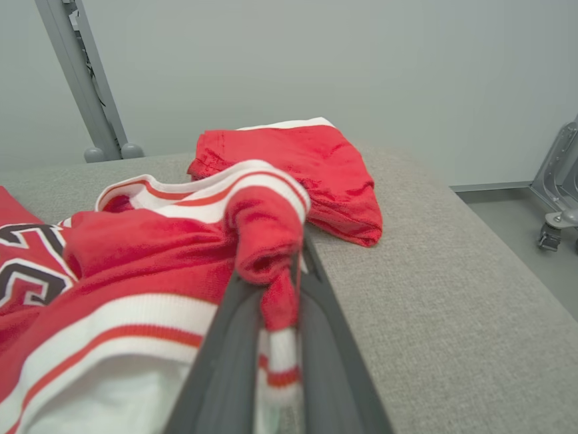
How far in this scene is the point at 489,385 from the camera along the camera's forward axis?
6.84 inches

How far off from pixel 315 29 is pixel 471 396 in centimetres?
55.6

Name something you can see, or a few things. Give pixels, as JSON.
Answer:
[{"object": "garment", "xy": [138, 257]}]

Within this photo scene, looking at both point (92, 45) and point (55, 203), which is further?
point (92, 45)

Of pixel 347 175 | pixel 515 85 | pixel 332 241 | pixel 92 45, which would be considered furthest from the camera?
pixel 515 85

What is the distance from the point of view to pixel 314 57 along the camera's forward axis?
1.867 feet

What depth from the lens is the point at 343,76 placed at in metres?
0.600

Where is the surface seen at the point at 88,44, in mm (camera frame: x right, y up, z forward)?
(-321, 276, 499)

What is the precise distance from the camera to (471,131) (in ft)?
2.359

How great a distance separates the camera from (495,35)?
23.13 inches

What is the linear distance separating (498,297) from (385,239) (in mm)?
85

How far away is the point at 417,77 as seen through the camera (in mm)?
621

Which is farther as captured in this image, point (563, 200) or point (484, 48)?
point (563, 200)

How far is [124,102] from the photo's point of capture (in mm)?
565

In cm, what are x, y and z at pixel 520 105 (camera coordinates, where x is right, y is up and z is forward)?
(49.9, 24.0, 69.3)

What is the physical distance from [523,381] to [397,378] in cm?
7.1

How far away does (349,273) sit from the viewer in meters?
0.227
